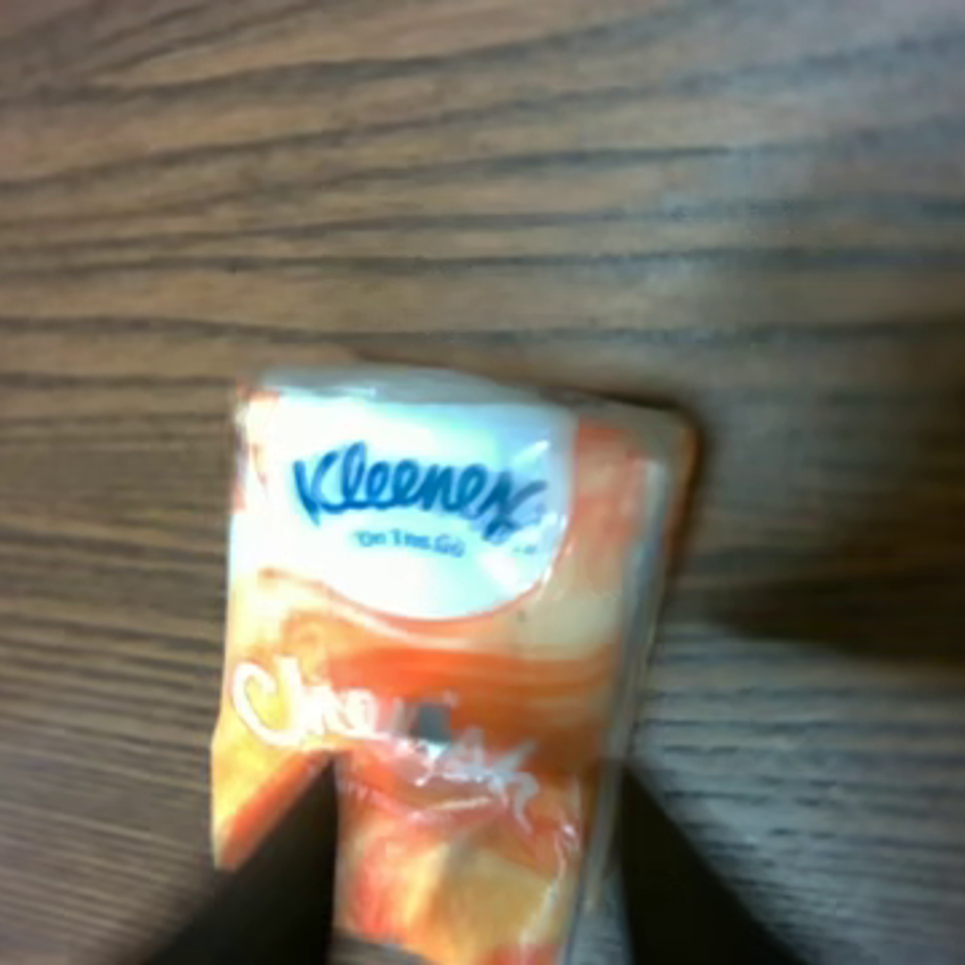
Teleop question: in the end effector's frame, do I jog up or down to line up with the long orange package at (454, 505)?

up

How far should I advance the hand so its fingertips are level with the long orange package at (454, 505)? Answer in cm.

0.9 cm

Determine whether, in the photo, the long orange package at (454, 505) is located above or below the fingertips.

above

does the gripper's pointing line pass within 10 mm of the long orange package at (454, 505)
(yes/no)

no

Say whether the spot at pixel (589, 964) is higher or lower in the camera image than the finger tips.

lower

